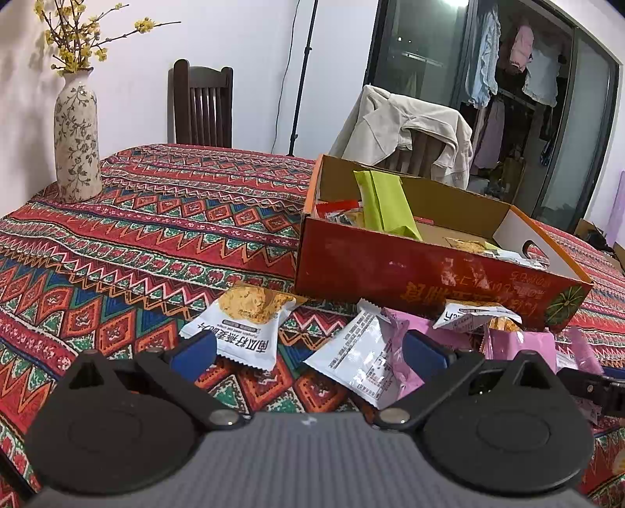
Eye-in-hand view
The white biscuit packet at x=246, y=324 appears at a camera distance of 190 mm.
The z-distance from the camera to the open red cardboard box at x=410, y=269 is 217 mm.
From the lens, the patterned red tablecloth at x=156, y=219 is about 312 mm away.
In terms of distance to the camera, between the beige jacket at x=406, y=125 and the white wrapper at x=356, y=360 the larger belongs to the beige jacket.
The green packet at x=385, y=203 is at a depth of 251 mm.
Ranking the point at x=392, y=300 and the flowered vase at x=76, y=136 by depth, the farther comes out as the flowered vase at x=76, y=136.
